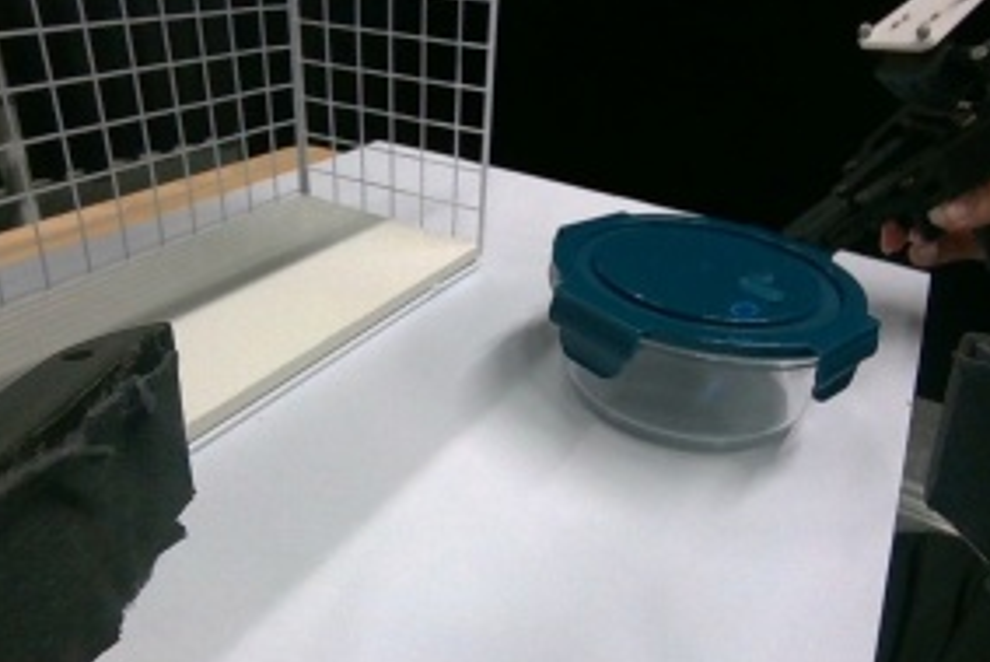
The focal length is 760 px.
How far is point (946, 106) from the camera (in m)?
0.39
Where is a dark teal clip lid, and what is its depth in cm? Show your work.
Position in the image: (708, 285)
Opposite edges: (554, 287), (871, 317)
Size in pixels = √((871 − 554)² + (317 − 287)²) = 318 px
Physical size ≈ 14.4 cm
Depth = focal length × physical size / size in pixels = 760 × 14.4 / 318 = 34.4 cm
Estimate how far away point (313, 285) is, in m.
0.44
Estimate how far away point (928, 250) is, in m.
0.44
